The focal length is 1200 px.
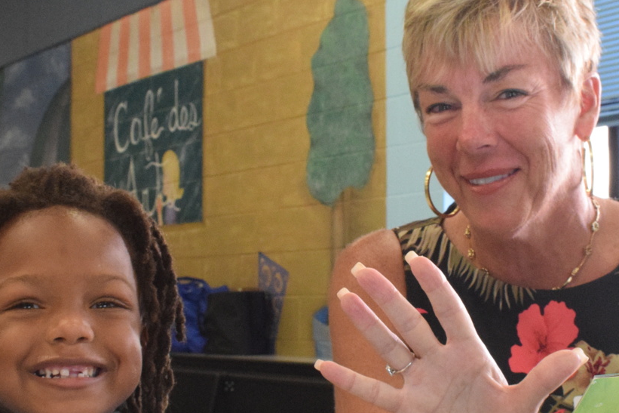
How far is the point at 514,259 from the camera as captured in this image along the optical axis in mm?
1541

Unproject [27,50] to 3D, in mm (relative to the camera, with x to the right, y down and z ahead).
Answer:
(-1773, -976, 7594)

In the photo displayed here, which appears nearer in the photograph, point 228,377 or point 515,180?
point 515,180

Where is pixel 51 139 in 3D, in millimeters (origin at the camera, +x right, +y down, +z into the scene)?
(-1557, -404, 7279)

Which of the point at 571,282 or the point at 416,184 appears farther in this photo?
the point at 416,184

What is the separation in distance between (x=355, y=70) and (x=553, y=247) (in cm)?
328

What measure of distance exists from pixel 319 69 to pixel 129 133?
1772mm

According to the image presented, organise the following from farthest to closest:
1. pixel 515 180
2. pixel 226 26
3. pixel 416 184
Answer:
1. pixel 226 26
2. pixel 416 184
3. pixel 515 180

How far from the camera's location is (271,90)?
5.30 m

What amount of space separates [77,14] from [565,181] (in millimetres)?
5851

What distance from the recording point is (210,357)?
16.4 feet

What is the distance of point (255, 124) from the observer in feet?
17.7

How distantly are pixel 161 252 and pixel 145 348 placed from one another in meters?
0.12

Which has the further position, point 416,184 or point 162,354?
point 416,184

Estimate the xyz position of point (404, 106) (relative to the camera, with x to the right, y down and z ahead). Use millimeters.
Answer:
(354, -370, 4469)

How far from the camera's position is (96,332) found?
4.16 feet

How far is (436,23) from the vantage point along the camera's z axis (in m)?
1.42

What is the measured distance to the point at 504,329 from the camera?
5.02ft

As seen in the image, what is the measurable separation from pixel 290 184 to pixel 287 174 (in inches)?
2.0

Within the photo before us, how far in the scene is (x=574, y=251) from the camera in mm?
1545

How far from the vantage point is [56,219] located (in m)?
1.32

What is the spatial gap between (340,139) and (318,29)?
50cm

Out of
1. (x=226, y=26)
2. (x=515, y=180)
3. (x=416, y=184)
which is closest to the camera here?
(x=515, y=180)
